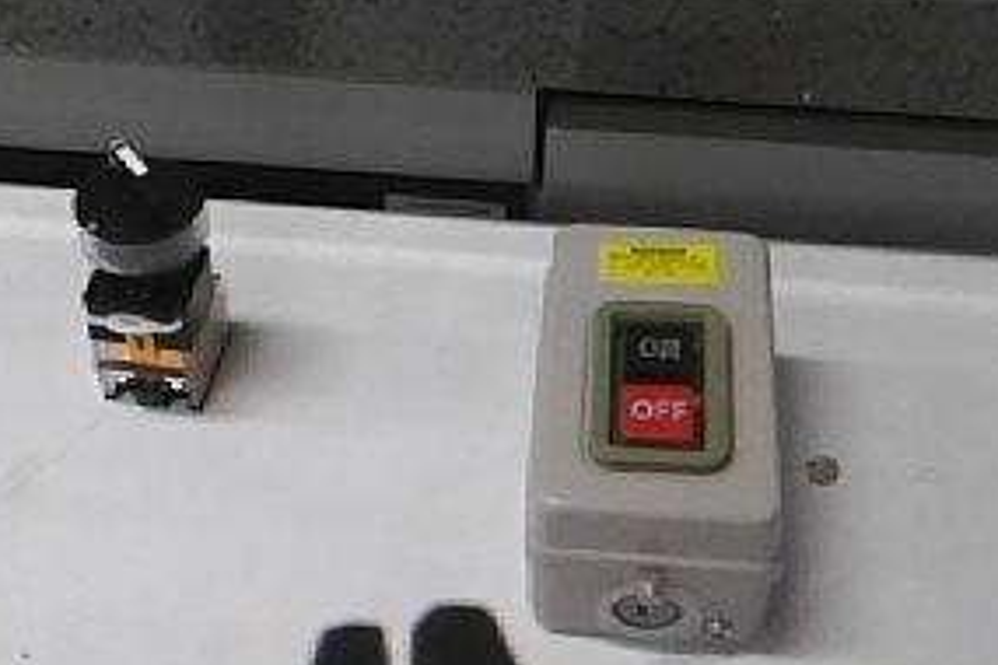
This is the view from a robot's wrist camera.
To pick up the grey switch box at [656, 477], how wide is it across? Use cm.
Somewhere near 5.6 cm.
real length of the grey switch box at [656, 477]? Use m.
Roughly 0.107 m.
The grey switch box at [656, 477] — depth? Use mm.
The depth is 396 mm.
